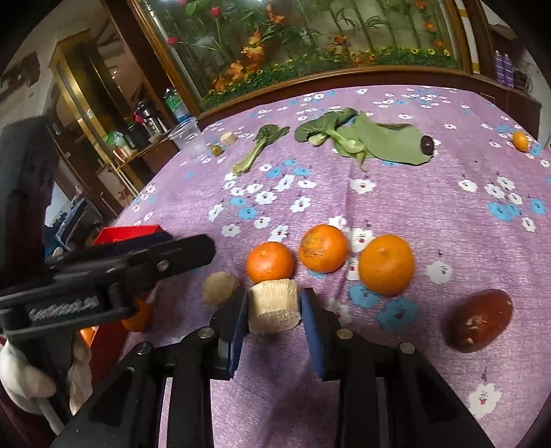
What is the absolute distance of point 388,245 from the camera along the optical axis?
106 mm

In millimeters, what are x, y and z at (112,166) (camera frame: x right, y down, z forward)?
(-1594, -719, 1582)

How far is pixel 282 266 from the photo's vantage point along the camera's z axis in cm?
13.7

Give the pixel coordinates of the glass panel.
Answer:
(310, 41)

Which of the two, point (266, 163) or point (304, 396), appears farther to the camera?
point (266, 163)

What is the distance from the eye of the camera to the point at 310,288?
0.382ft

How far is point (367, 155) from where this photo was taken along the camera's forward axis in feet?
0.686

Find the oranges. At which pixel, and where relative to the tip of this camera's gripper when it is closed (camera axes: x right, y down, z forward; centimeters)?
(324,248), offset (3.1, -3.0, -0.3)

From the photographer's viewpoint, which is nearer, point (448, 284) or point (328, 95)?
point (448, 284)

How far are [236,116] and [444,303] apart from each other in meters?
0.671

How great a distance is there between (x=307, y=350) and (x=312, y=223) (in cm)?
10.3

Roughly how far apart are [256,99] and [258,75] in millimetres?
167

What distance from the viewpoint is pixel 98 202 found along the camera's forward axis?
2.658 m

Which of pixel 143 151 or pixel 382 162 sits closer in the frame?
pixel 382 162

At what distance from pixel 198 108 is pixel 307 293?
5.128 ft

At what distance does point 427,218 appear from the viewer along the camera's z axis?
0.444 ft

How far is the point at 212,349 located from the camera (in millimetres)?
73

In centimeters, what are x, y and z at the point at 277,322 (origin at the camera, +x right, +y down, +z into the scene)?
(0.3, 5.0, 11.8)

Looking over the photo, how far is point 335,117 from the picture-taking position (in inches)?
10.59
